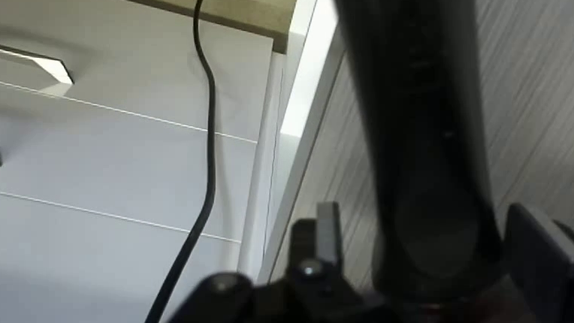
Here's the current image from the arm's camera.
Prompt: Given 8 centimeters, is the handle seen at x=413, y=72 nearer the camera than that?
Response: No

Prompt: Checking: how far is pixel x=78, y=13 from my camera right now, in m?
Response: 0.898

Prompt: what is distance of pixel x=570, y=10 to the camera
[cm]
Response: 18.0

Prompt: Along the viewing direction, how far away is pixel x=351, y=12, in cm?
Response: 13.2

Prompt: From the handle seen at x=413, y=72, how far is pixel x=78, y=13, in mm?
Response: 868

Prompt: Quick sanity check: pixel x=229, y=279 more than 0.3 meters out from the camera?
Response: No

